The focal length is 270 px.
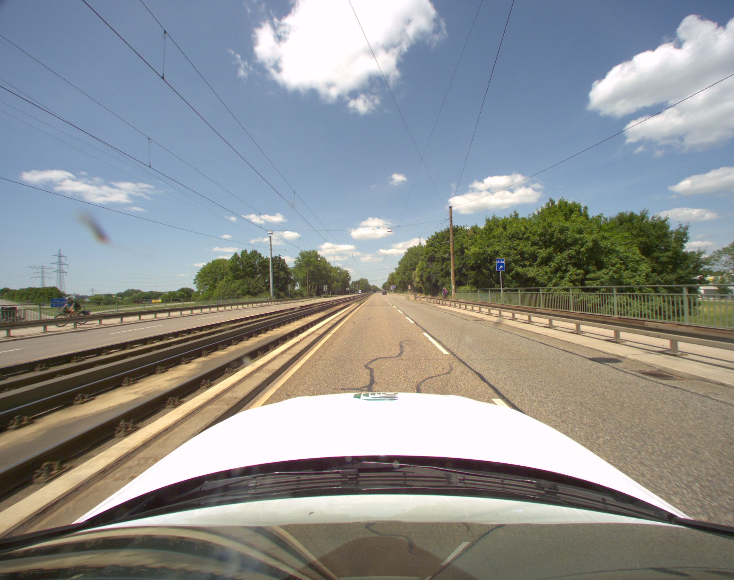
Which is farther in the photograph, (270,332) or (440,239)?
(440,239)

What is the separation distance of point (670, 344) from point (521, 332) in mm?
3343

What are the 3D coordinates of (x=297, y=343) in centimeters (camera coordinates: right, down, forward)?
(-200, 145, 738)

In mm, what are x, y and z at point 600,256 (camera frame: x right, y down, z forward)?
(15565, -2135, 18752)

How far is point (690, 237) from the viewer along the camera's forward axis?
3280 centimetres

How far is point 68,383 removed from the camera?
14.7ft

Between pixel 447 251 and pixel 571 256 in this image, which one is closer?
pixel 571 256

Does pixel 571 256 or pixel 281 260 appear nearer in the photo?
pixel 571 256

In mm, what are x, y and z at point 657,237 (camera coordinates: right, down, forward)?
(34626, -6114, 33329)

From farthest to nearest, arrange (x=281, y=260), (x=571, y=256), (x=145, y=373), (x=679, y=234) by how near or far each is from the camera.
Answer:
(x=281, y=260)
(x=679, y=234)
(x=571, y=256)
(x=145, y=373)

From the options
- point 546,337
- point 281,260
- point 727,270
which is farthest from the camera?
point 727,270

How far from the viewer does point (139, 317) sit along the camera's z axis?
62.5 feet

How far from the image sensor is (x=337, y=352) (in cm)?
677

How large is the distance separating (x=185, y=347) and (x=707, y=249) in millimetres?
49941

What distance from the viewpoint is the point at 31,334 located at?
13051mm

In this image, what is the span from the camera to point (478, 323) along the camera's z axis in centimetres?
1179

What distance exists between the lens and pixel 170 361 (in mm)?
5837

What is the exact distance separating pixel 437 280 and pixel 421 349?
39157 millimetres

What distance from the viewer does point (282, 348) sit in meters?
6.79

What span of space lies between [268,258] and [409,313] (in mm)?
46269

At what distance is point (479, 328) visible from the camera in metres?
10.2

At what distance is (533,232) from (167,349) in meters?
22.9

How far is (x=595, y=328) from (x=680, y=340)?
365 centimetres
